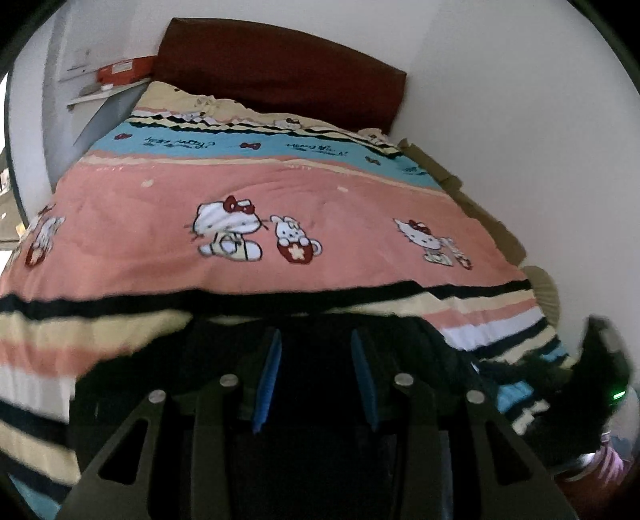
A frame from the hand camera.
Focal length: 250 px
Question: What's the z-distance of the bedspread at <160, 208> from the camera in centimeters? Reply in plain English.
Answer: The distance between the lens and the bedspread at <160, 208> is 40.8 centimetres.

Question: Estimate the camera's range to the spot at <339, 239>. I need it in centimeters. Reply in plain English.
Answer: From where the picture was taken, the spot at <339, 239> is about 53.8 centimetres away.

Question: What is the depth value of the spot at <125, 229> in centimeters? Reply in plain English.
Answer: In camera coordinates, the spot at <125, 229> has a depth of 33.7 centimetres.

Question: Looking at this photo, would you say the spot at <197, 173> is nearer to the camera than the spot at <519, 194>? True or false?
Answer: true

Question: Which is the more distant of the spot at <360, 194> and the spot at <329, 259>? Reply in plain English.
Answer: From the camera's viewpoint, the farther of the spot at <360, 194> and the spot at <329, 259> is the spot at <360, 194>.

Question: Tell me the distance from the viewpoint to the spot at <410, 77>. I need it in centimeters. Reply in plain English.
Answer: The range from the camera to the spot at <410, 77> is 117.3 centimetres.

